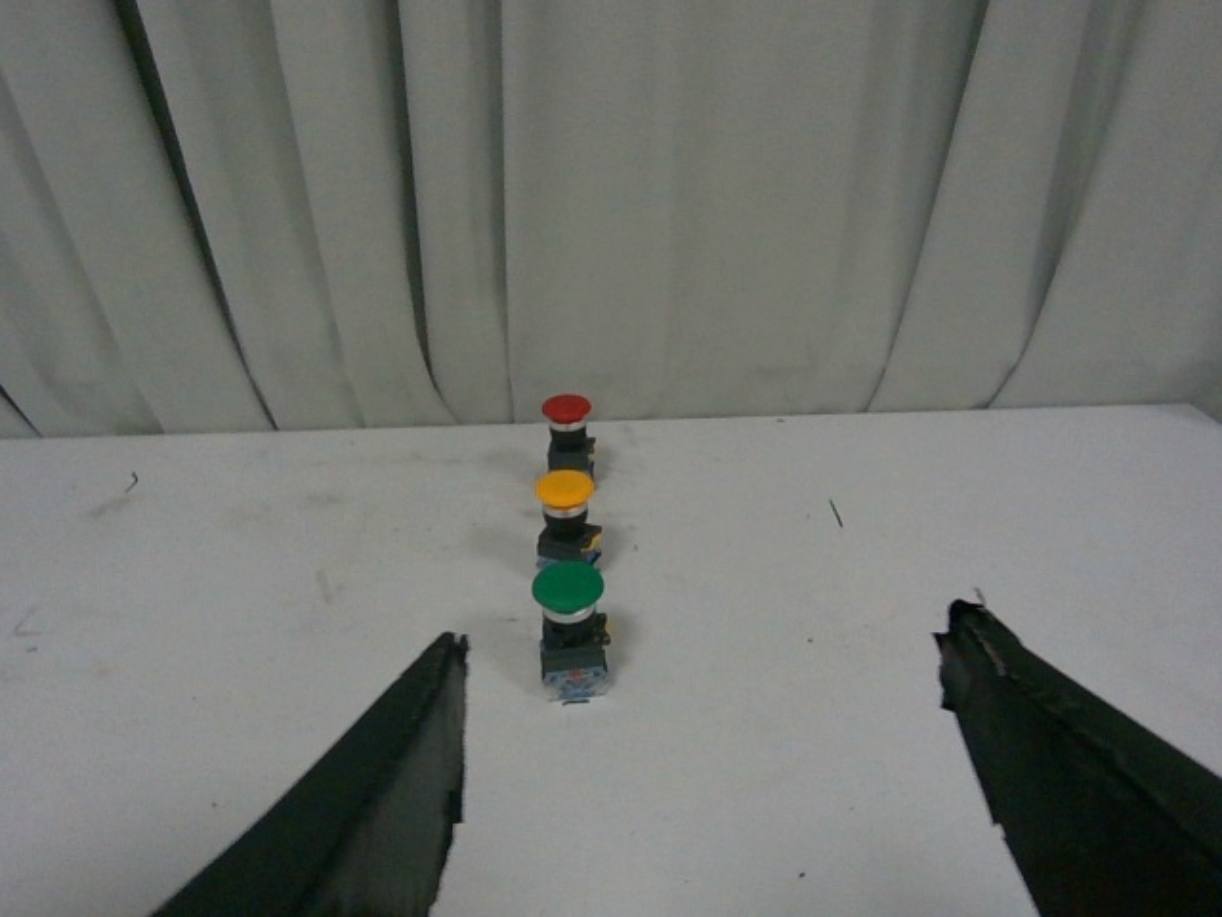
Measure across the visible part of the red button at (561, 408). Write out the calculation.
Real size ≈ 3.7 cm
Edge pixels: (543, 408), (590, 408)
Size in pixels = 590 − 543 = 47 px
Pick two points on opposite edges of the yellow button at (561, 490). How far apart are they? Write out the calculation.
Real size ≈ 3.6 cm
Edge pixels: (537, 490), (592, 490)
Size in pixels = 592 − 537 = 55 px
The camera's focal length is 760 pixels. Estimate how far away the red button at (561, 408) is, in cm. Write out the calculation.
Depth = focal length × real size ÷ size in pixels = 760 × 3.7 ÷ 47 = 59.8 cm
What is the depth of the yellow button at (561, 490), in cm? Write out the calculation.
Depth = focal length × real size ÷ size in pixels = 760 × 3.6 ÷ 55 = 49.7 cm
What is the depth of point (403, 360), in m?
0.661
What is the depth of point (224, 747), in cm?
41.1
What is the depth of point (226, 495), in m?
0.624
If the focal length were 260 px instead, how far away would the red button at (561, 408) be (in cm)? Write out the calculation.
Depth = focal length × real size ÷ size in pixels = 260 × 3.7 ÷ 47 = 20.5 cm
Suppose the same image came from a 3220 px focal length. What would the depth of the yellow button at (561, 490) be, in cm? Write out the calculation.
Depth = focal length × real size ÷ size in pixels = 3220 × 3.6 ÷ 55 = 210.8 cm
